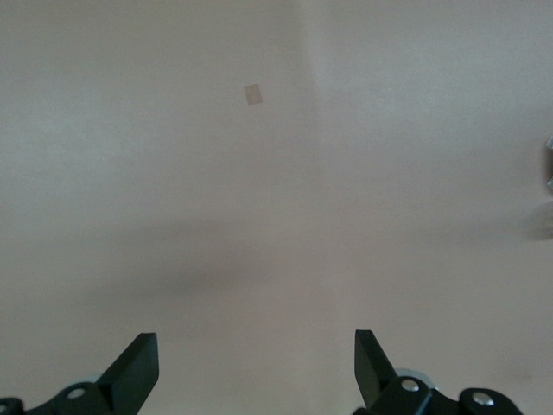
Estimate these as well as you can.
(1) How far back from the lens is point (48, 28)?
1. 521 millimetres 2. 1006 millimetres
Solution: 1. 521 millimetres
(2) I need to know if point (525, 22) is closer than 1000 millimetres to the camera.
1. Yes 2. No
Solution: 1. Yes
(3) Tell me the distance from the viewpoint to point (419, 331).
1. 606 millimetres 2. 310 millimetres
Solution: 1. 606 millimetres
(4) Looking at this photo, what's the depth of point (465, 239)?
1. 574 millimetres 2. 924 millimetres 3. 2390 millimetres 4. 1486 millimetres
Solution: 1. 574 millimetres
(5) Distance of point (348, 341) relative to point (436, 111)?
1. 980 millimetres 2. 646 millimetres 3. 426 millimetres 4. 1486 millimetres
Solution: 3. 426 millimetres
